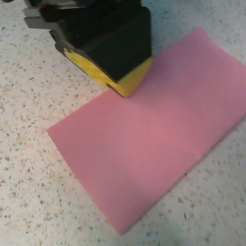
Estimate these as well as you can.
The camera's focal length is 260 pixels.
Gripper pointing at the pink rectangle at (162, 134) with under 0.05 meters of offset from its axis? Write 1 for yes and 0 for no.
0

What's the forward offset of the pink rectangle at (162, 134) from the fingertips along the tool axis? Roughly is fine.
12 centimeters

